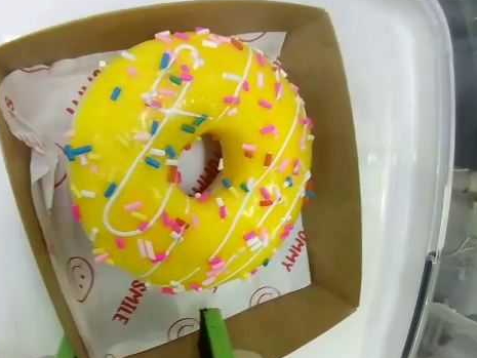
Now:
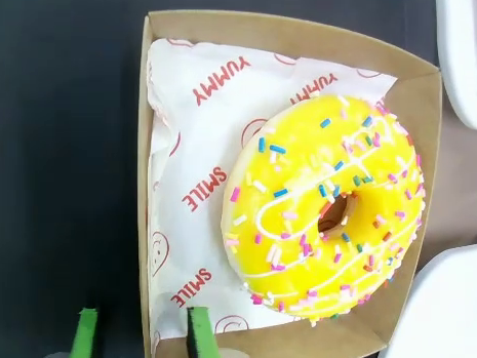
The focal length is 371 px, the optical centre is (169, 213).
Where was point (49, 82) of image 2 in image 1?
out of view
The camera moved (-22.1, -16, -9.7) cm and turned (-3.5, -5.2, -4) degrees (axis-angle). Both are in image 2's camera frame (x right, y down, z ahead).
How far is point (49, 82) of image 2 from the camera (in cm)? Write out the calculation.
In image 1: out of view, so can't triangulate
Estimated depth: about 12.6 cm
